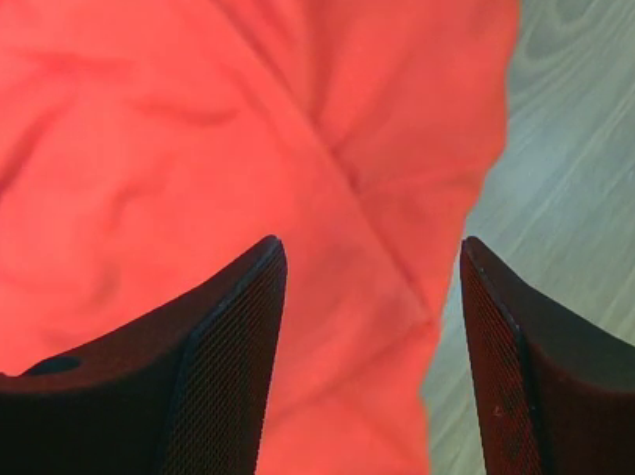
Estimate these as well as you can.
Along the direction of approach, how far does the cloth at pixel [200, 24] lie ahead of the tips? Looks like 104 millimetres.
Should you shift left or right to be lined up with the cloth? Left, that's it.
